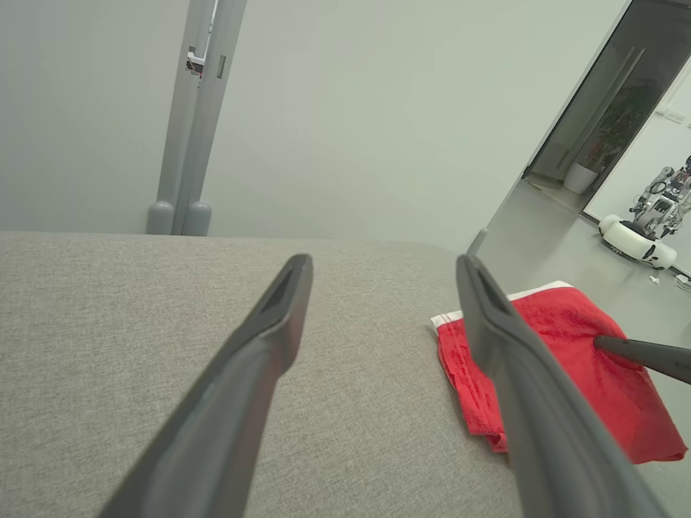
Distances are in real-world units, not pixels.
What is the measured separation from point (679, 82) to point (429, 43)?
3.70 m

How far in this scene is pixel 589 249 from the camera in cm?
260.8

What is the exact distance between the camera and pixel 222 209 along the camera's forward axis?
2.247 feet

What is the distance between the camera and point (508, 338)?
7.8 cm

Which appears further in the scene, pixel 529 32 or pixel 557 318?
pixel 529 32

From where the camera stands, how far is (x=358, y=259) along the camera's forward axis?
45.7 cm

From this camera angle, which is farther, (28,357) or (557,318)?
(557,318)

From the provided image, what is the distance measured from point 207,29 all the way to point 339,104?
0.25m

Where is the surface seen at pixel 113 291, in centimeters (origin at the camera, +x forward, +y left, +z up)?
(26.8, 16.6, -2.3)

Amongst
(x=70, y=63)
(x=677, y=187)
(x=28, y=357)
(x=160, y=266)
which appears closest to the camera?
(x=28, y=357)

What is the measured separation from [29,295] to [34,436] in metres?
0.10

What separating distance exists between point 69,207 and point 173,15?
31.6 centimetres

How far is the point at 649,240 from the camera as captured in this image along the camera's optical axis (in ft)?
8.52

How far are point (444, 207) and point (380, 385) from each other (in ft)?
2.63

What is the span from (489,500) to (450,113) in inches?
30.39

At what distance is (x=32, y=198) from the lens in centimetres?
51.5

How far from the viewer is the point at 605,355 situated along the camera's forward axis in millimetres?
293

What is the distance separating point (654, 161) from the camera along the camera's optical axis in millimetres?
2941

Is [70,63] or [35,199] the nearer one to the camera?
[70,63]

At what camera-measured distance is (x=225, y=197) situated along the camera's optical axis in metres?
0.67

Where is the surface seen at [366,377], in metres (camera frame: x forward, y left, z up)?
(0.285, -0.017, -0.094)

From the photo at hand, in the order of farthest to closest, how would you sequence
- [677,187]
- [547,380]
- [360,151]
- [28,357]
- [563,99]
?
1. [677,187]
2. [563,99]
3. [360,151]
4. [28,357]
5. [547,380]

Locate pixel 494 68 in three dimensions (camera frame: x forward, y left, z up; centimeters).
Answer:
(78.6, -34.3, 44.0)
